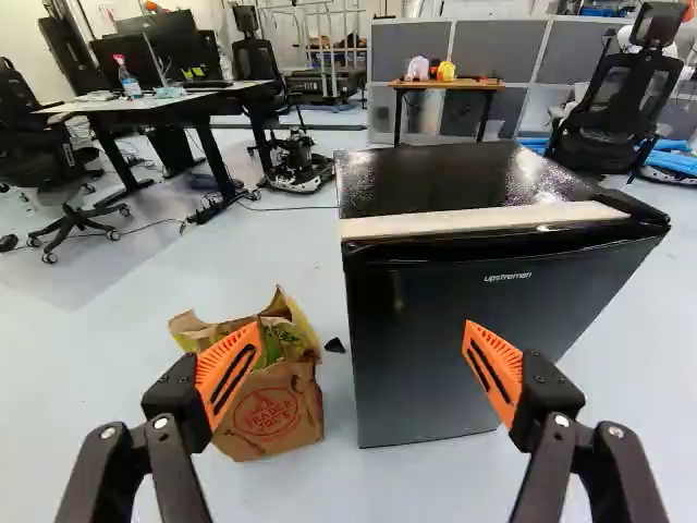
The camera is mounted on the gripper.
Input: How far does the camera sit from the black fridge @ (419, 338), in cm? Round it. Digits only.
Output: 44
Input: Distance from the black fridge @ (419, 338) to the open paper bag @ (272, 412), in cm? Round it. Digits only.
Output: 54
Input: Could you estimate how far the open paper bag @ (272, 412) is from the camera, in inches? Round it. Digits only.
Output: 29
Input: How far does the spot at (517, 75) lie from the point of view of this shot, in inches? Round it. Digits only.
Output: 96
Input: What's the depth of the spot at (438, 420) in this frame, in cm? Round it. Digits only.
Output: 70
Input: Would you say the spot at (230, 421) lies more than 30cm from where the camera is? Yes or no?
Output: Yes
